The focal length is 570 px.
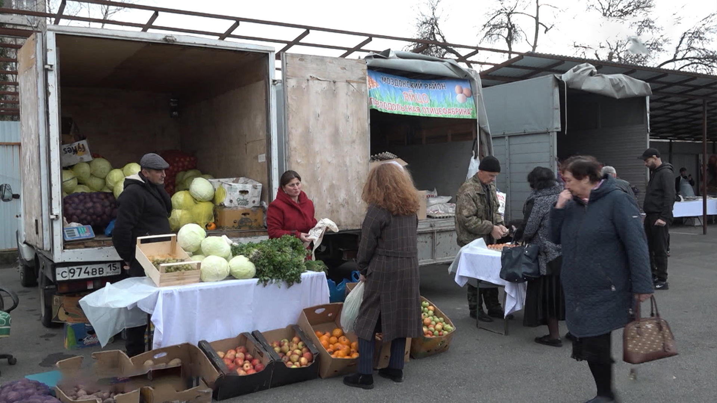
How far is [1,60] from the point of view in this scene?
815 cm

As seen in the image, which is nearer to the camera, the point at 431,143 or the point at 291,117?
the point at 291,117

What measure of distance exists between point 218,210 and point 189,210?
349 mm

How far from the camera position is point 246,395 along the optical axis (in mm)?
4324

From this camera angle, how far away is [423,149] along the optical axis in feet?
32.6

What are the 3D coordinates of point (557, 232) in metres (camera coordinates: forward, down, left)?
(4.02, 0.22, -1.41)

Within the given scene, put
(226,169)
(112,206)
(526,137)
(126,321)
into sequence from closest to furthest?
(126,321)
(112,206)
(226,169)
(526,137)

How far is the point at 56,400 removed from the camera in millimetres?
3467

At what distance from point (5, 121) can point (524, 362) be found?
1068 centimetres

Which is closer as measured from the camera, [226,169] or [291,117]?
[291,117]

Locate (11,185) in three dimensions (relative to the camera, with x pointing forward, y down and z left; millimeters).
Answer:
(10945, -313, 6685)

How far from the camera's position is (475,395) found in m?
4.37

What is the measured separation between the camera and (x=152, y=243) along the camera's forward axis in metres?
4.78

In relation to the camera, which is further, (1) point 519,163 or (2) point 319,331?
(1) point 519,163

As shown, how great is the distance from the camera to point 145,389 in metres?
3.84

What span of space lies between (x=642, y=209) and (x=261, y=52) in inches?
256

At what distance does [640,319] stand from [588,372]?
148 cm

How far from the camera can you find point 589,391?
4.39 metres

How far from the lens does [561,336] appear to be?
5.91 meters

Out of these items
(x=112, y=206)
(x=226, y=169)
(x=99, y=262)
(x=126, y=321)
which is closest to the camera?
(x=126, y=321)

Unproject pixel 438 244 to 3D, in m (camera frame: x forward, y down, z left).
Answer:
(7.64, 0.59, -1.08)

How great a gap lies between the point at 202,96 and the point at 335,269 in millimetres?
3422

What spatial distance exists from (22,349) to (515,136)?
7675 mm
